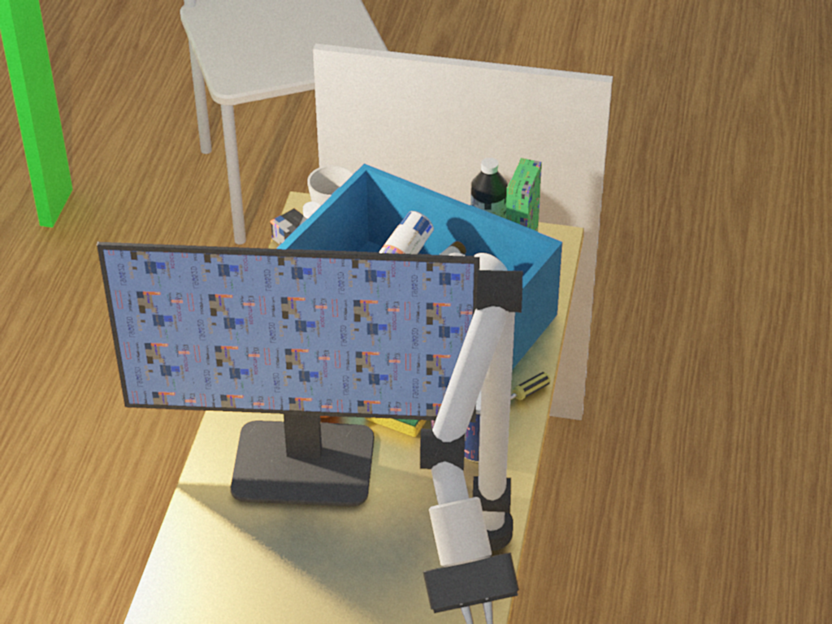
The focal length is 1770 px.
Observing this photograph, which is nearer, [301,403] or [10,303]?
[301,403]

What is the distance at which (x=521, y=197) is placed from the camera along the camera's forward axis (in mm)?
3071

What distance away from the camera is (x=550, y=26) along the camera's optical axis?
16.768ft

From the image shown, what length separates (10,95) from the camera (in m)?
4.885

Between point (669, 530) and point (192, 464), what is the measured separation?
129.8 centimetres

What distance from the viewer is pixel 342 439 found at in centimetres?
287.5

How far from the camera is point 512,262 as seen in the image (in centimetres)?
306.0

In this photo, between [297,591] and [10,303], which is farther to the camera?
[10,303]

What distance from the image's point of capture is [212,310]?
2.618 meters

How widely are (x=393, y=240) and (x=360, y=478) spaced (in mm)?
431

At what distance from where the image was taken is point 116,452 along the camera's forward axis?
393.2cm

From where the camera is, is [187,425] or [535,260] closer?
[535,260]

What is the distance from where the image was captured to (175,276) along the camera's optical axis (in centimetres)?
257.5

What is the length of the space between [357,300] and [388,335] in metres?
0.083

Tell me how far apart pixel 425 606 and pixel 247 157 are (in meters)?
2.255

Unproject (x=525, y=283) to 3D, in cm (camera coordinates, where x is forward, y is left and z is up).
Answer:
(290.6, -17.9, 4.6)

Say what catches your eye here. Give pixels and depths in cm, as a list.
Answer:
- monitor [289,350]: 266.6 cm

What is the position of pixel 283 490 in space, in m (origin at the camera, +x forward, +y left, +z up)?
(2.798, 0.209, -0.282)
